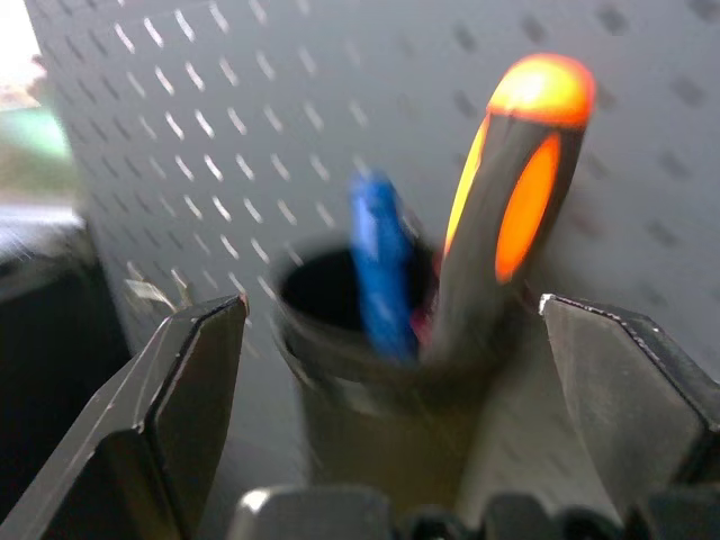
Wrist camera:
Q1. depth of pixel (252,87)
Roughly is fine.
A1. 23 centimeters.

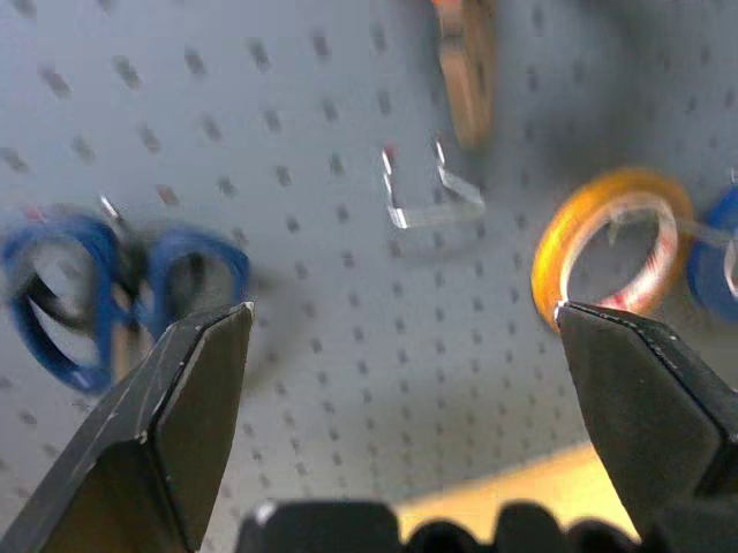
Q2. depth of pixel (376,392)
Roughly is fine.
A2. 27 centimeters.

